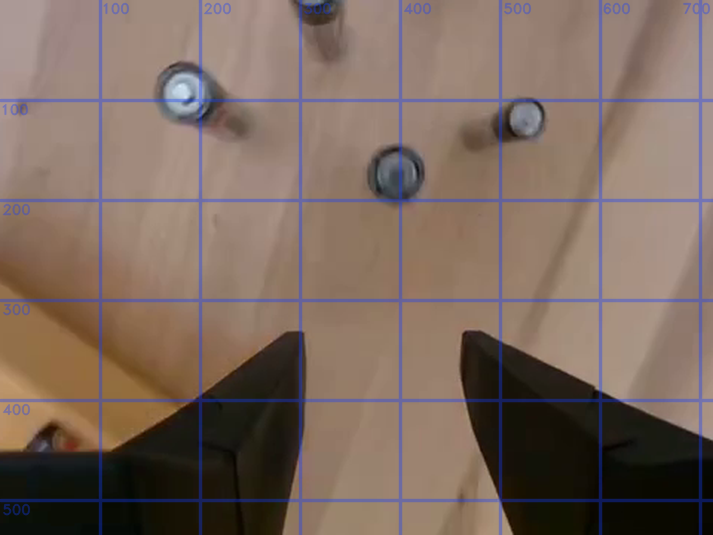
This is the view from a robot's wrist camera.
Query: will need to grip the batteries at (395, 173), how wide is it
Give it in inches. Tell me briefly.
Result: 0.6 inches wide.
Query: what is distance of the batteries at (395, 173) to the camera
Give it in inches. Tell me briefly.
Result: Around 4.7 inches.
